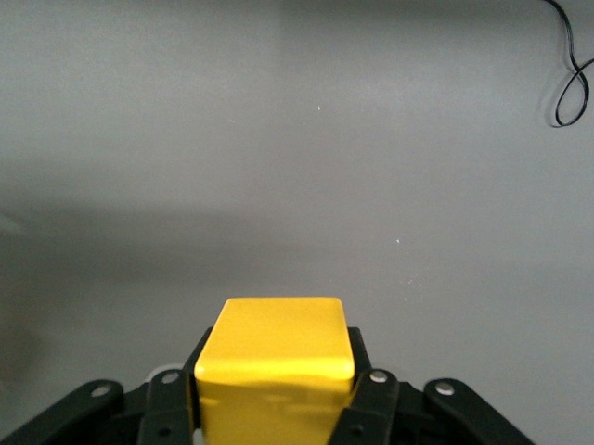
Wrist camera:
The distance from the camera to the spot at (502, 363) is 24.0 in.
The spot at (551, 28) is at a depth of 18.5 in.
The estimated depth of the spot at (554, 148) from the camera is 20.1 in.
